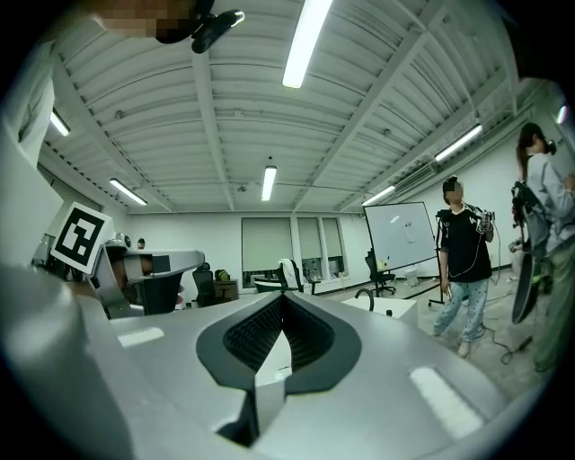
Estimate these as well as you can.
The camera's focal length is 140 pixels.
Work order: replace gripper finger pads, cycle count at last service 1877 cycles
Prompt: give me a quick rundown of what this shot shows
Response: A fisheye view over a gripper with dark ridged fingers, looking into a bright workshop or office-like room with people standing on the right, a whiteboard, chairs, windows and strip lights on a white beamed ceiling.

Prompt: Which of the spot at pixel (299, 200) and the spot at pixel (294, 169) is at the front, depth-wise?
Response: The spot at pixel (294, 169).

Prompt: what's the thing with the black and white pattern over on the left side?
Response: It's a square white tag with a black fiducial-style marker printed on it.

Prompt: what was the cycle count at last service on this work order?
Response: It was 1877 cycles.

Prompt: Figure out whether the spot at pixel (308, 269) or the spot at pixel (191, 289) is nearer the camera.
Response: The spot at pixel (191, 289).

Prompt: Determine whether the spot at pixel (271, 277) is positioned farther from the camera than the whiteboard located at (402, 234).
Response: Yes.

